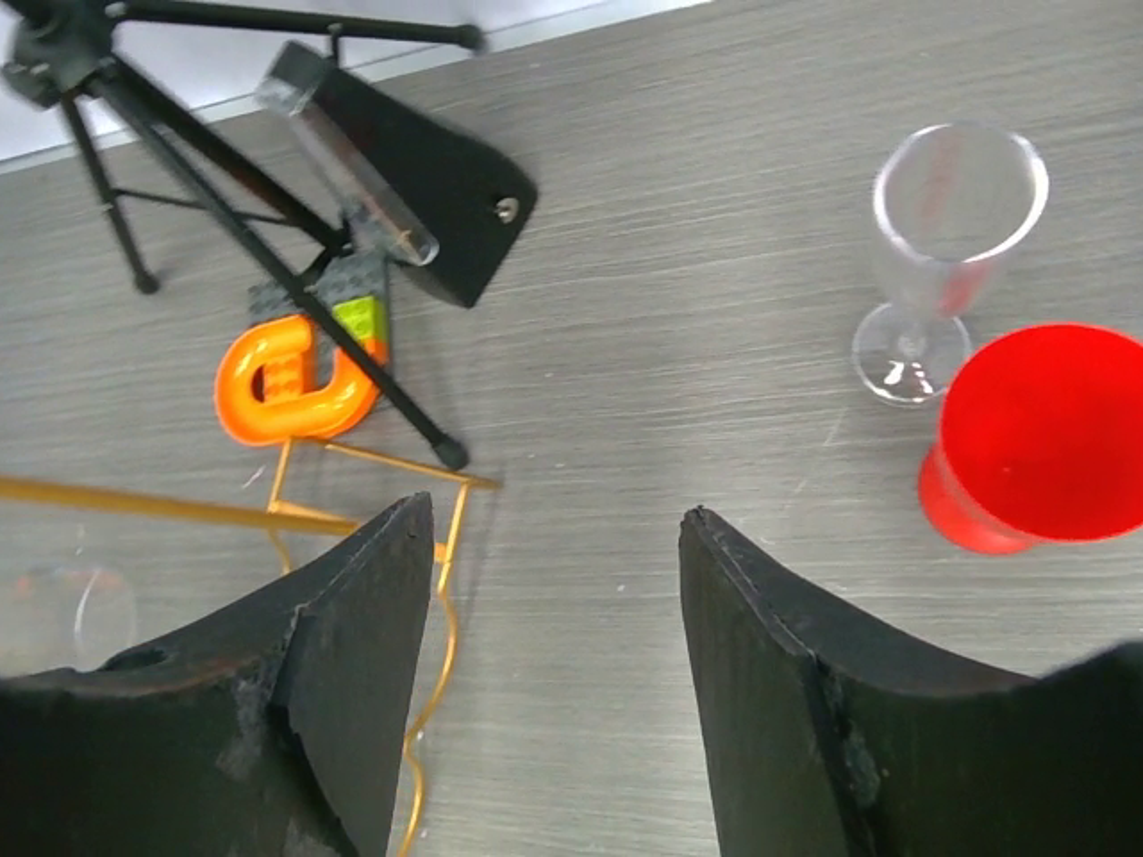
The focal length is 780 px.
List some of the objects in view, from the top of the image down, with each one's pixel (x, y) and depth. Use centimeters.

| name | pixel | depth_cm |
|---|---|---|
| black tripod | [63, 50] | 37.1 |
| clear glass | [954, 204] | 27.5 |
| clear glass | [377, 216] | 48.2 |
| orange padlock toy | [265, 393] | 58.4 |

